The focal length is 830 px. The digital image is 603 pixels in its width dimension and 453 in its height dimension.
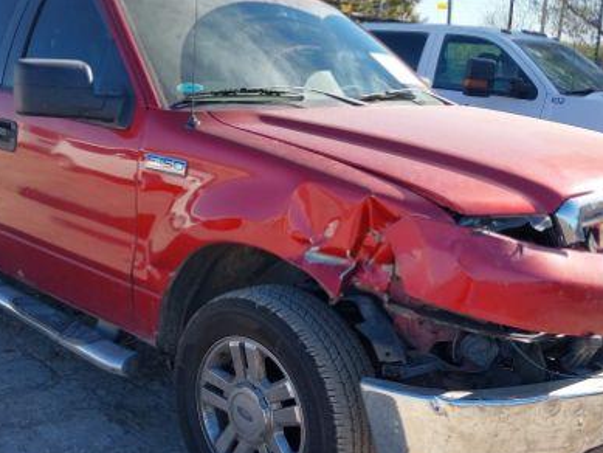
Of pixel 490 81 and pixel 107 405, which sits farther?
pixel 490 81

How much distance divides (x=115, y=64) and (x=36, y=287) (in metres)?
1.23

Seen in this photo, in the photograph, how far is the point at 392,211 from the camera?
2.51m

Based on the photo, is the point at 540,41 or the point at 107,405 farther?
the point at 540,41

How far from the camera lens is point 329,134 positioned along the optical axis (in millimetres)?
3092

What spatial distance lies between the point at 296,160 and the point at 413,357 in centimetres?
76

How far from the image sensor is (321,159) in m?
2.81

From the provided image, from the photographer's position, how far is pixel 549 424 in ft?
8.15

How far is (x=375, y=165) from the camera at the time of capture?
9.01 feet

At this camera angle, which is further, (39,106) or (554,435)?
(39,106)

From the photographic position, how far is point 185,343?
314cm

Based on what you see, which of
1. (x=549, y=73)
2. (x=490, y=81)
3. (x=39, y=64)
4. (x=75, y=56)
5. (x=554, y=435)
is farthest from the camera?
(x=549, y=73)

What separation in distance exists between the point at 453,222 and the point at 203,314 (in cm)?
105

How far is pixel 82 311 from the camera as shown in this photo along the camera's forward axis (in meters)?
3.80

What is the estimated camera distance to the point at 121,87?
348cm

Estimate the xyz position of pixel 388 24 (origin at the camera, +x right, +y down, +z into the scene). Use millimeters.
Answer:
(949, -2220, 9276)

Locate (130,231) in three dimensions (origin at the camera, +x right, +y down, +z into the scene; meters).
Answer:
(-0.70, 0.02, 3.37)

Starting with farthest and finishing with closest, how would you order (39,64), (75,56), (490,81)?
(490,81) → (75,56) → (39,64)

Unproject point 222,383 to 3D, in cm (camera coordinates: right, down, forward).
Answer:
(-29, 58, 304)

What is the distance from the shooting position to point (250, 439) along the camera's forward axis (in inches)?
117

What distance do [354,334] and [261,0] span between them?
202 cm

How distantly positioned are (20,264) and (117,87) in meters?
1.16

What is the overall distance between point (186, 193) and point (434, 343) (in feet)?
3.51
